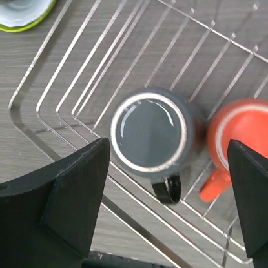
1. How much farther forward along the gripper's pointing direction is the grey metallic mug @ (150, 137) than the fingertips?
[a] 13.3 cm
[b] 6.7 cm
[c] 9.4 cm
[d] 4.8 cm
d
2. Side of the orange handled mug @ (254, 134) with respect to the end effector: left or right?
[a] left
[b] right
b
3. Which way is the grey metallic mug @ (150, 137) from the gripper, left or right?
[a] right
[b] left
b
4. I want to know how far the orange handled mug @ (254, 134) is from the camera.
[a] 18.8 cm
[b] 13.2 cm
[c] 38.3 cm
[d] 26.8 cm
a
